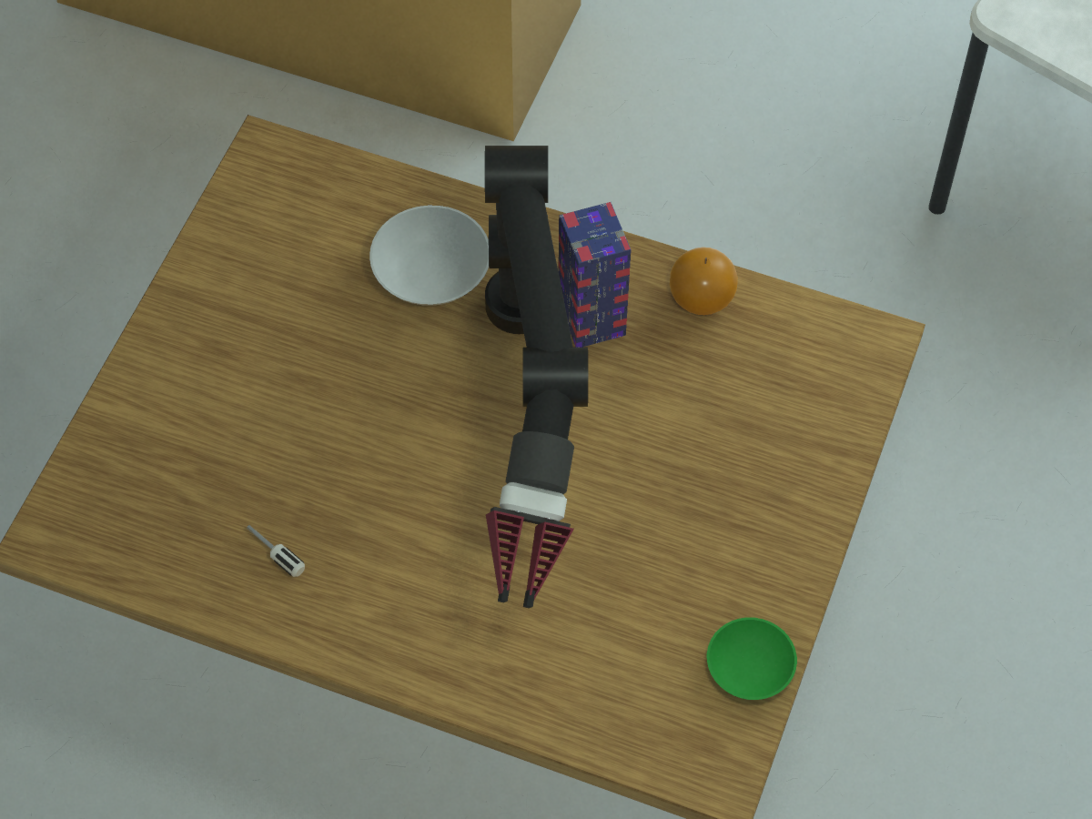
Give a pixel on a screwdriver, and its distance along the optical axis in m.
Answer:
[282, 556], 2.525 m

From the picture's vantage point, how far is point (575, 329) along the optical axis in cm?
266.9

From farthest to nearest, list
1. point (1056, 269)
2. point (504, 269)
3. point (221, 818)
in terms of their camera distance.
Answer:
point (1056, 269), point (221, 818), point (504, 269)

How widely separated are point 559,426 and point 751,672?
38.0 centimetres

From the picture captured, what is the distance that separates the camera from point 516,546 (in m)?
2.300

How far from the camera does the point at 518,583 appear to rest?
2530 mm

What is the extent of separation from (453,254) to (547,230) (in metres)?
0.385

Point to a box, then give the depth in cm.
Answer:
[594,274], 257.1 cm

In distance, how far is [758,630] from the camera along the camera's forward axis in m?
2.486

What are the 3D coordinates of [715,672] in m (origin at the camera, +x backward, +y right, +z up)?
(-2.457, 0.190, -0.294)

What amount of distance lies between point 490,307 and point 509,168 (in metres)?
0.320

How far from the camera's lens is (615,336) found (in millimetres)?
2702

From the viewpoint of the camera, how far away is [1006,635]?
3180 mm

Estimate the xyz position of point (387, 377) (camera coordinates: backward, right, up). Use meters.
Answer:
(-2.676, -0.194, 0.039)

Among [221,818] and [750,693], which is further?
[221,818]

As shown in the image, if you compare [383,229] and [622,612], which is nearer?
[622,612]

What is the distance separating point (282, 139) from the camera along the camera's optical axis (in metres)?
2.866

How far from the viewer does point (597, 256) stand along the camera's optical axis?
2547mm

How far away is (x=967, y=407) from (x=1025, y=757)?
578 millimetres
